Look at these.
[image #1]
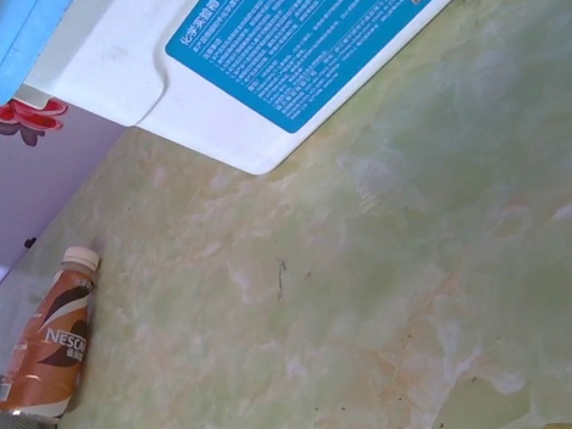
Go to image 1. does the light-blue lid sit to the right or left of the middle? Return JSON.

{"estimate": "left"}

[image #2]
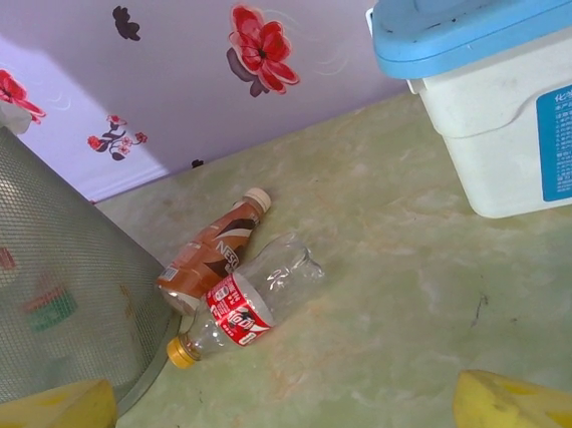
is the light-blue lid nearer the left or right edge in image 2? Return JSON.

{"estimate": "right"}

